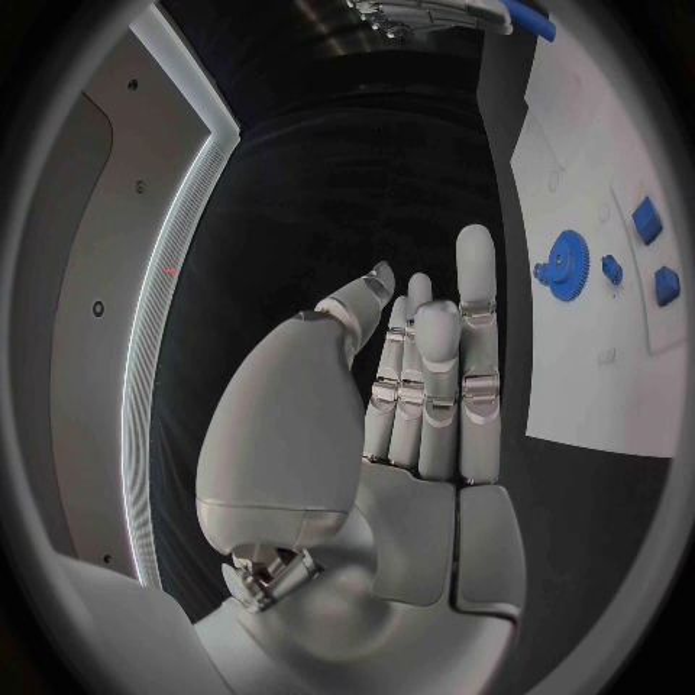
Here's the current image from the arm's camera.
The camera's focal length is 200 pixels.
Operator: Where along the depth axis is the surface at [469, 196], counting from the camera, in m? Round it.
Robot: 0.48 m
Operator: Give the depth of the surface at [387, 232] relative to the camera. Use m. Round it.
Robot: 0.55 m
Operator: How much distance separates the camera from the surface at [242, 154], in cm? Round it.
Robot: 102 cm
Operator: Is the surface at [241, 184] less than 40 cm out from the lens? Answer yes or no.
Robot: no
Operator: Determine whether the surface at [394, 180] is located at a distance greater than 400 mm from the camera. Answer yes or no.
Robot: yes
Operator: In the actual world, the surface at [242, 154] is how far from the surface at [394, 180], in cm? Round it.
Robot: 121 cm
